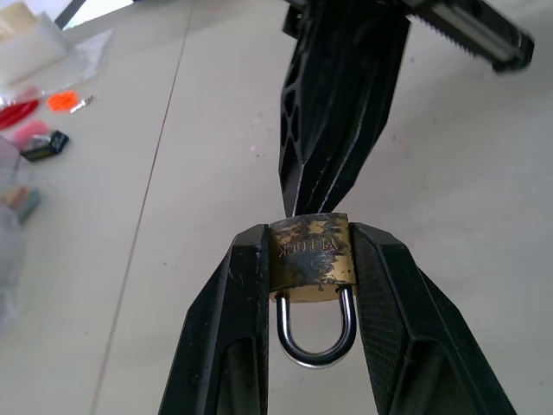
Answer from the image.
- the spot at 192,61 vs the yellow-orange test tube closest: Not in the image
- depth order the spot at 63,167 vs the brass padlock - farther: The spot at 63,167
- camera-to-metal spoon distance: No metal spoon in this image
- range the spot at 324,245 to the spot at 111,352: 0.19 m
